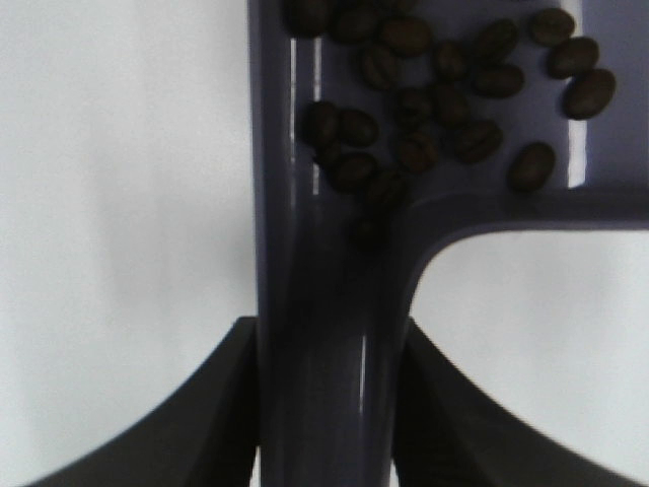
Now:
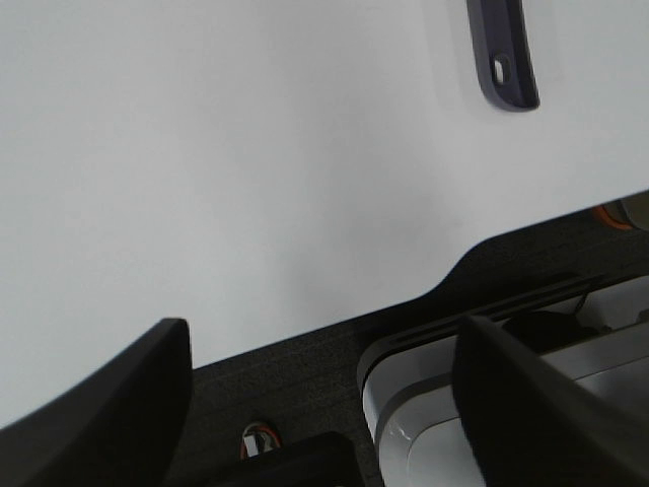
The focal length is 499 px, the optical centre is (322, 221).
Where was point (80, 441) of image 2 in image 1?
on the gripper
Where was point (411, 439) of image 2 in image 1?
out of view
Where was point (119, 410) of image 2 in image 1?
on the gripper
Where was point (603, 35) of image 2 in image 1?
out of view
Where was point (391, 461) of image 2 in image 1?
out of view
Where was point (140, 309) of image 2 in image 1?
out of view
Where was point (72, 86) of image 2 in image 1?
out of view
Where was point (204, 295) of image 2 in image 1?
out of view
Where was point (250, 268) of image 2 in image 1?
out of view
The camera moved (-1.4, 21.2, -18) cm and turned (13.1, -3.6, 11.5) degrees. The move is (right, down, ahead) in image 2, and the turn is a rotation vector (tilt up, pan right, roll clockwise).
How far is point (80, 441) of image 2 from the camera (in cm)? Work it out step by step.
In image 1: it moves with the camera, so can't triangulate
Depth by eye: about 7.0 cm
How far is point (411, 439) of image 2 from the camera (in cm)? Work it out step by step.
In image 1: out of view, so can't triangulate
Depth by eye: about 52.7 cm
